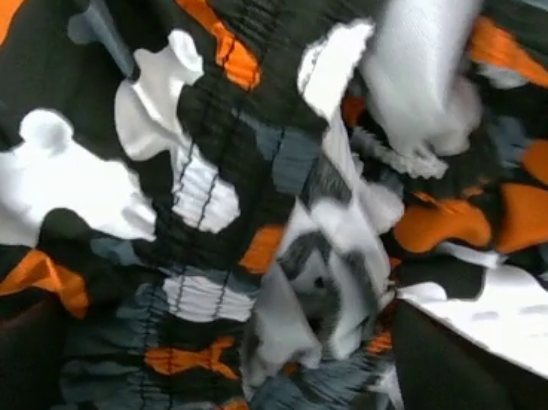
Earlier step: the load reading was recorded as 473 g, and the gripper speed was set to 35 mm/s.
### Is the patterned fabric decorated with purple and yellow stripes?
No, the fabric has irregular patches rather than stripes, and they are in white, orange and grey on a black background.

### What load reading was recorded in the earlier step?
The load reading recorded in the earlier step was 473 g.

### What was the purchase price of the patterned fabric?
The purchase price of the fabric cannot be determined from the photo.

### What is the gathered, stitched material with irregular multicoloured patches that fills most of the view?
It is a piece of patterned fabric, possibly part of a garment.

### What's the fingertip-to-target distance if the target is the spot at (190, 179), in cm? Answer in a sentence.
The spot at (190, 179) is 4.5 cm away.

